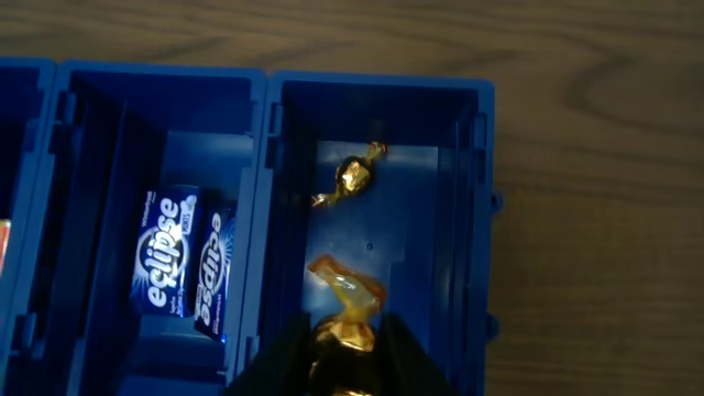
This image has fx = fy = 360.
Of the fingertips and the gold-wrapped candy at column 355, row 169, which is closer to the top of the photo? The gold-wrapped candy at column 355, row 169 is nearer the top of the photo than the fingertips.
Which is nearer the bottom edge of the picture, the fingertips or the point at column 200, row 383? The point at column 200, row 383 is closer to the bottom edge than the fingertips.
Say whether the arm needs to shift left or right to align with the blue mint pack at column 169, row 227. Looks like left.
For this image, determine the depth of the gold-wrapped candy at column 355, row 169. Around 22.5cm.
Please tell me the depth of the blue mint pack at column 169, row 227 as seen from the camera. The camera is 21.1cm from the blue mint pack at column 169, row 227.
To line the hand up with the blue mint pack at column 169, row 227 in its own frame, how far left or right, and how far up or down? The alignment correction needed for the blue mint pack at column 169, row 227 in the gripper's frame is 10.8cm to the left and 3.9cm down.
